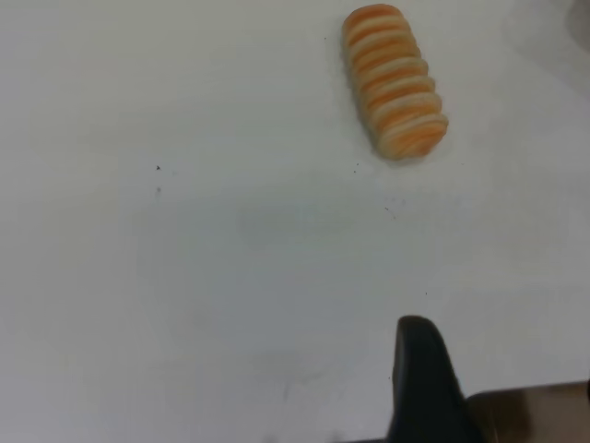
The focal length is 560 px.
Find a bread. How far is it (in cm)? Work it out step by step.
Location: (398, 101)
Endpoints: (356, 94), (428, 69)
Size in pixels = sqrt((428 - 356)^2 + (94 - 69)^2) = 76 px
Real size ≈ 6.3 cm
Distance = focal length * real size / size in pixels = 560 * 6.3 / 76 = 46.4 cm
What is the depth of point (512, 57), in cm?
52.3
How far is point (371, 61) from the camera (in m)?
0.476
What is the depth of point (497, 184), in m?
0.478
